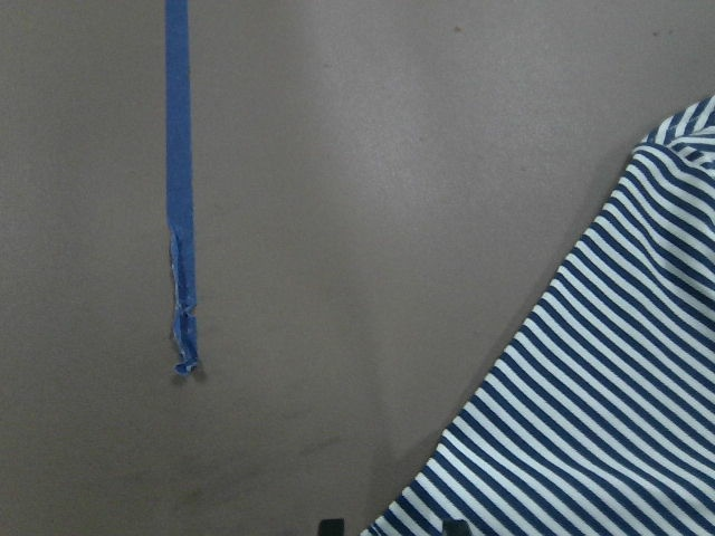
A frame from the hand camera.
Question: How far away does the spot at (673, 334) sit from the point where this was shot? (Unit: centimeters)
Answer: I'd estimate 19 centimeters.

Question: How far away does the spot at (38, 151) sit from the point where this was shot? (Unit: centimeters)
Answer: I'd estimate 20 centimeters.

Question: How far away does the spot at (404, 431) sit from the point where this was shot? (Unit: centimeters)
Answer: I'd estimate 18 centimeters.

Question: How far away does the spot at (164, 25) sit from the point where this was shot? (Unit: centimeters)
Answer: I'd estimate 22 centimeters.

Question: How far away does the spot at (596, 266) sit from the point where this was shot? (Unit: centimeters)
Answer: I'd estimate 20 centimeters.

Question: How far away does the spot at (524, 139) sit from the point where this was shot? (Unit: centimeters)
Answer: I'd estimate 22 centimeters.

